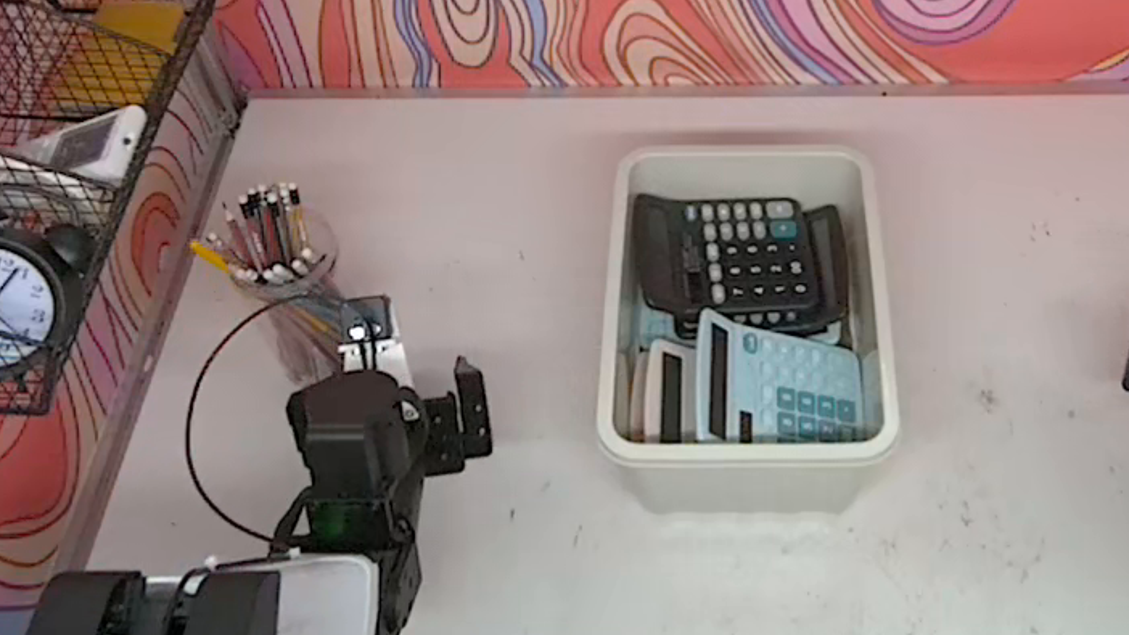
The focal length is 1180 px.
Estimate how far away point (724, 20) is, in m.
1.20
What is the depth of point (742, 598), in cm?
89.9
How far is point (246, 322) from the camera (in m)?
0.78
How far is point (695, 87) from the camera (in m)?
1.26
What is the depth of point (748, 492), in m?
0.81
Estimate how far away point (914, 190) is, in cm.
115.8
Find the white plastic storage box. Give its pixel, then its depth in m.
(812, 476), 0.813 m
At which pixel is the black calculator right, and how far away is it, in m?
(772, 259), 0.971 m
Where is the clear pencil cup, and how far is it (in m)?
(259, 235), 0.937 m
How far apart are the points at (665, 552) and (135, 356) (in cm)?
53.9
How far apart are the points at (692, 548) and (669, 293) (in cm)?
20.0
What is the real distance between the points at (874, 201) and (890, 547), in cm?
27.2
